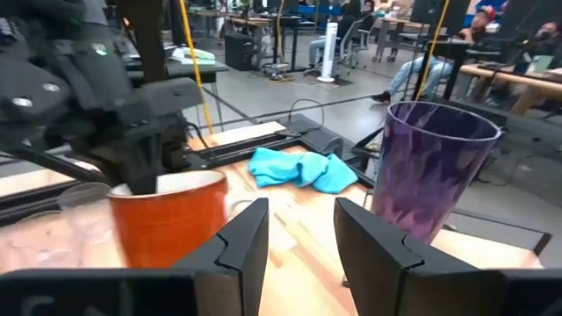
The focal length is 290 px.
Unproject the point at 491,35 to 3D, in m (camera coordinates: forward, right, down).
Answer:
(2.678, 2.017, -1.182)

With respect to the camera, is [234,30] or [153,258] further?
[234,30]

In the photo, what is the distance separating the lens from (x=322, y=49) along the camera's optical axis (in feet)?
16.877

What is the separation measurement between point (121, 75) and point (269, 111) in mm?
3411

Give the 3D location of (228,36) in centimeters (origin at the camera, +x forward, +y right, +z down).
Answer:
(523.3, -92.7, -227.7)

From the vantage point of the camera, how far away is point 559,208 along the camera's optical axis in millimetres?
2100

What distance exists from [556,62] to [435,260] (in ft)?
10.797

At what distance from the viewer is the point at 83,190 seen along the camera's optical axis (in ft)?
1.579

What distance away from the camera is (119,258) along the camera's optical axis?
1.506 ft

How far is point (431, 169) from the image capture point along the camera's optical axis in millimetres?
235

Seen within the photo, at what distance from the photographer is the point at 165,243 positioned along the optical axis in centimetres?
19.7

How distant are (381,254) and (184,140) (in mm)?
612

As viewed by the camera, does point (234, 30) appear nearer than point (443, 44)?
No

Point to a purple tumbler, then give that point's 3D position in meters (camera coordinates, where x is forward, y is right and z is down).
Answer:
(431, 167), at (0.235, 0.126, 0.006)

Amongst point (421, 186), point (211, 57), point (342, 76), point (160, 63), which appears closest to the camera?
point (421, 186)

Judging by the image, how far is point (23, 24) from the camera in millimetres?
191

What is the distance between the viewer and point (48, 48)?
20.3cm

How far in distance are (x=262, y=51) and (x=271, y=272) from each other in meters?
5.308
